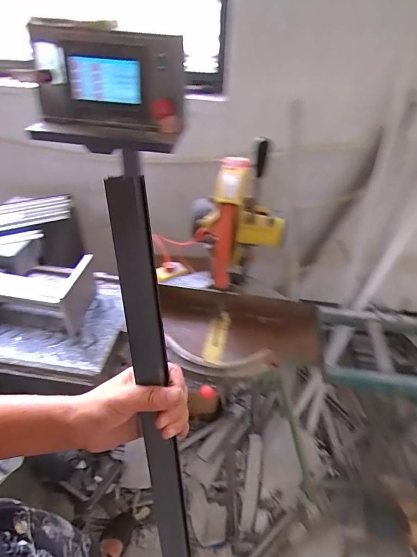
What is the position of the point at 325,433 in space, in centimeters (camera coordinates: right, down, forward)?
(45.8, 60.4, 135.8)

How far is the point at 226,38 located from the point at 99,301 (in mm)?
960

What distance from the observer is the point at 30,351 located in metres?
0.936

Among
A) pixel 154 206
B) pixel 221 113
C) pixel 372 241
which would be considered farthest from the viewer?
pixel 154 206

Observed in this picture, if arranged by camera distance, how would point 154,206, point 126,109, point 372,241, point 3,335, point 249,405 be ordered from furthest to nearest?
point 154,206
point 249,405
point 372,241
point 3,335
point 126,109

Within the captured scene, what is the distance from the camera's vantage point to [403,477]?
130.4cm

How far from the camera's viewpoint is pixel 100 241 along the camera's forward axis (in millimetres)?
1627

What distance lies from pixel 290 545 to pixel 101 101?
149.8 cm

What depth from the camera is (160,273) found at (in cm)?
119.0

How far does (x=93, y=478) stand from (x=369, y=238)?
1308mm

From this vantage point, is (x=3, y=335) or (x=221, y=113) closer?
(x=3, y=335)

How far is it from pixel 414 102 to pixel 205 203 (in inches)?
26.17

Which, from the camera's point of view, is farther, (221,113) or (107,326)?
(221,113)

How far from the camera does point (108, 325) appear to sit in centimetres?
102.0

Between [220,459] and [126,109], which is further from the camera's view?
[220,459]

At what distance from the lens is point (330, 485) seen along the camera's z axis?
4.440 feet

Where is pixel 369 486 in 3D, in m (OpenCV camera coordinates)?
(0.582, 0.752, 1.259)

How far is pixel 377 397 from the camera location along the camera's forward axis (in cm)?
151.6

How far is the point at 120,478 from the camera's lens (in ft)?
4.220

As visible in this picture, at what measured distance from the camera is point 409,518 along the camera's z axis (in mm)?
1151

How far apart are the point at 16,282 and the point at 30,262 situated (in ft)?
0.566

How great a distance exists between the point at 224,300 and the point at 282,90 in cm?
87.7

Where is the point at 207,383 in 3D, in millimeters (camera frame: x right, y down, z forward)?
(-4, 276, 915)
